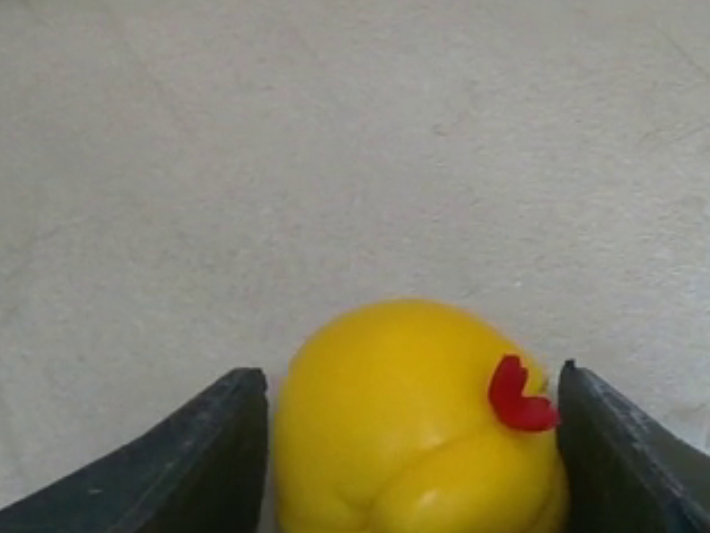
pixel (572, 434) rearward offset from the yellow toy near (416, 438) (centimeters) = 4
further back: pixel (520, 198) or pixel (416, 361) = pixel (520, 198)
pixel (368, 94) distance from lens (centimeters) = 19
